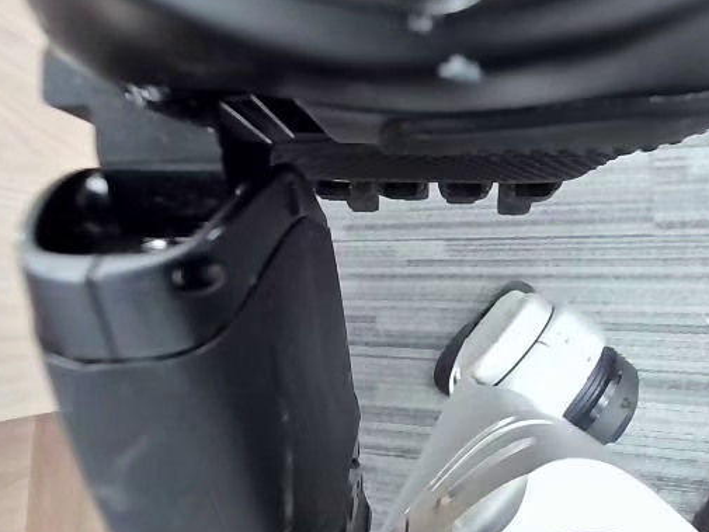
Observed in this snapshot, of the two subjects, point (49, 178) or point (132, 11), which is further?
point (49, 178)

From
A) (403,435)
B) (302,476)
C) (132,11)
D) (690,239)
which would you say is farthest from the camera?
(403,435)

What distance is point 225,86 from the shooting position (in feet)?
0.17

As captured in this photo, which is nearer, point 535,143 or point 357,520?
point 535,143

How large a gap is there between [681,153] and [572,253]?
179mm

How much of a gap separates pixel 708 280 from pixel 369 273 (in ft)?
1.44

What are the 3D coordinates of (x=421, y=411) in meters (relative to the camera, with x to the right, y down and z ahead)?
(0.096, 0.209, 0.591)

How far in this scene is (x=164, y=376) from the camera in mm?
48

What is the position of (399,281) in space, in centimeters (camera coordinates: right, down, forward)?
(6.8, 2.4, 63.0)

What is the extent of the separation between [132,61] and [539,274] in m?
0.57

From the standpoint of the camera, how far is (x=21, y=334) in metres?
0.37

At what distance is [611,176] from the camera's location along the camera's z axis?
0.53 meters

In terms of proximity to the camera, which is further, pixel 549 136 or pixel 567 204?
pixel 567 204

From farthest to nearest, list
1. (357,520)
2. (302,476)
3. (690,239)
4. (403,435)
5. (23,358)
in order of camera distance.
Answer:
(403,435) > (690,239) > (23,358) > (357,520) > (302,476)

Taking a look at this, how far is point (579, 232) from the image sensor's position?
537 millimetres

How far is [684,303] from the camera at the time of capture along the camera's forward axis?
47.8cm

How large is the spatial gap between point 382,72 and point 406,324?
1.920 feet

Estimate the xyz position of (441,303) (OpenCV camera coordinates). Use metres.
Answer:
(0.126, 0.055, 0.600)

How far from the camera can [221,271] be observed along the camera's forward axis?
50mm

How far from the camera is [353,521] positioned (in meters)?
0.09

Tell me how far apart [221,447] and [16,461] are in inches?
35.11

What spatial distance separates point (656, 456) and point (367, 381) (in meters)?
0.39

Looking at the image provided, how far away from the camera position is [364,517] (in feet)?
0.34
